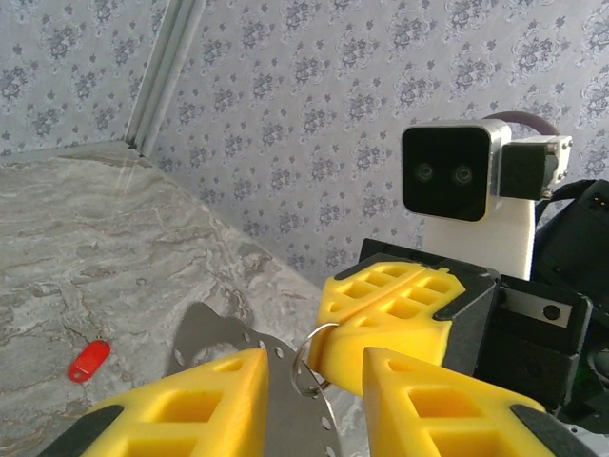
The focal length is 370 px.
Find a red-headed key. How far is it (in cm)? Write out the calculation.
Pixel: (88, 360)
Opposite edges: (80, 352), (98, 369)
Span in pixels = √((98 − 80)² + (369 − 352)²) = 25 px
Actual span ≈ 2.5 cm
Distance = focal length × actual span / span in pixels = 370 × 2.5 / 25 = 37.0 cm
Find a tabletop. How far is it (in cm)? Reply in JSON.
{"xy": [77, 248], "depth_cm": 46.9}
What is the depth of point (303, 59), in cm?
64.1
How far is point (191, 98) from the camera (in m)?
0.73
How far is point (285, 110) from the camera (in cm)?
67.8
